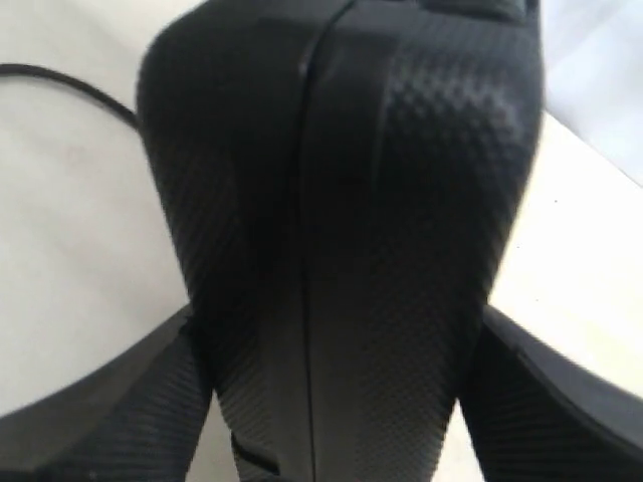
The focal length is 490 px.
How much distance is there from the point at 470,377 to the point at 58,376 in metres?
0.202

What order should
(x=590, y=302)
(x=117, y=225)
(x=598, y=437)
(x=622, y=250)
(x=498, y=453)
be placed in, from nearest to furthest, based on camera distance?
1. (x=598, y=437)
2. (x=498, y=453)
3. (x=117, y=225)
4. (x=590, y=302)
5. (x=622, y=250)

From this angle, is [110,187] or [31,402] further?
[110,187]

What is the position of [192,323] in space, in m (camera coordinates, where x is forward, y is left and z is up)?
(0.102, 0.026, -0.021)

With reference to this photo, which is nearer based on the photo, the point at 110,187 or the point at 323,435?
the point at 323,435

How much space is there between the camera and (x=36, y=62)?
31.0 cm

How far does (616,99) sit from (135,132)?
0.493m

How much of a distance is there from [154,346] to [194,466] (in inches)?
6.98

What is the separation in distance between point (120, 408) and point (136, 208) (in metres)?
0.235

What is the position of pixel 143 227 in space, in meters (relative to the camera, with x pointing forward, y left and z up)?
(0.286, 0.102, -0.004)

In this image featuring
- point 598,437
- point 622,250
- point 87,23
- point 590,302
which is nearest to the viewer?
point 598,437

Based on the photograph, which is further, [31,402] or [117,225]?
[117,225]

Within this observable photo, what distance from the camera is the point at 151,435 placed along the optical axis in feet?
0.259

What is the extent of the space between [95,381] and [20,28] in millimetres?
320

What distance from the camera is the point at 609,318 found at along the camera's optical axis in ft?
1.427

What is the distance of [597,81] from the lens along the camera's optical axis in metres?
0.534

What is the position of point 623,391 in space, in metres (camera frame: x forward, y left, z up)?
(0.076, -0.046, -0.026)

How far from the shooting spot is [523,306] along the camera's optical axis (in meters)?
0.396

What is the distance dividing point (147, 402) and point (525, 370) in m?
0.062

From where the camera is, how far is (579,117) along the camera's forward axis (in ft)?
1.866

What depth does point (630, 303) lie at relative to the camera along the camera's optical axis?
46.1 centimetres

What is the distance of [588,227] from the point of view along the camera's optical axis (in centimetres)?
49.4

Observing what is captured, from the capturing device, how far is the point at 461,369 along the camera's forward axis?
3.77 inches
